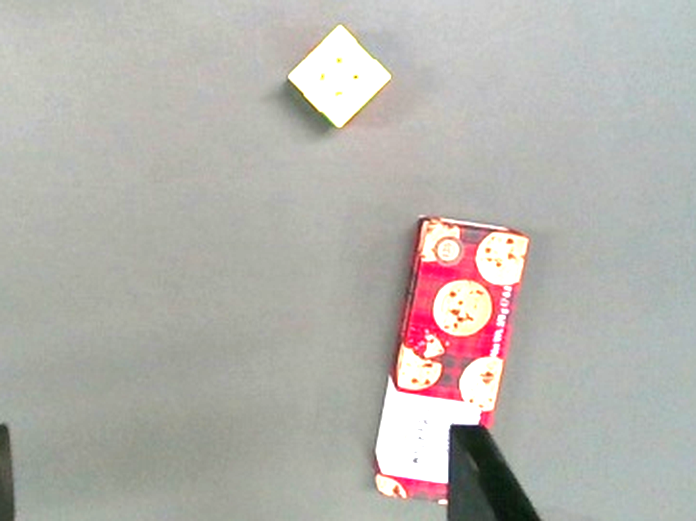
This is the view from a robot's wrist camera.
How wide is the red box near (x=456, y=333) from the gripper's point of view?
3.5 in
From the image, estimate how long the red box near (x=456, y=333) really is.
9.4 in
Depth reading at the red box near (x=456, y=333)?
24.0 in
